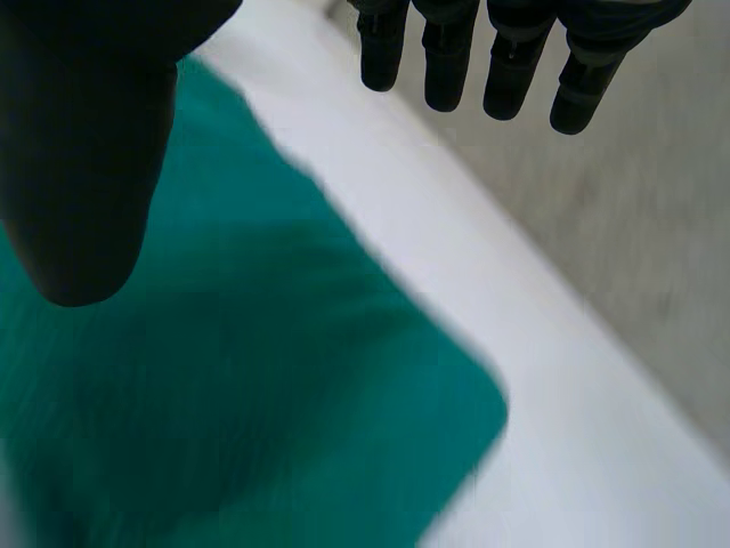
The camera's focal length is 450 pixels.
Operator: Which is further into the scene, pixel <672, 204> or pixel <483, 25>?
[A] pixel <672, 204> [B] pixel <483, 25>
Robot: B
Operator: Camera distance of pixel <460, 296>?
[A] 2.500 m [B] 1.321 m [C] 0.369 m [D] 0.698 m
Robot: C
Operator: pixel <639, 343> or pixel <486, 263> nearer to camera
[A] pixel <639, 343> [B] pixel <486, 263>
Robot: B
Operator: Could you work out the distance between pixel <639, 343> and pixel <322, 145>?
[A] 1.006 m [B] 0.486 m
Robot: B
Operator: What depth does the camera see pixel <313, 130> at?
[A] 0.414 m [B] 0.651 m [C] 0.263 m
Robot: A
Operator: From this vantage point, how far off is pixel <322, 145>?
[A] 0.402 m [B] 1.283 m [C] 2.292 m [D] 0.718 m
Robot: A
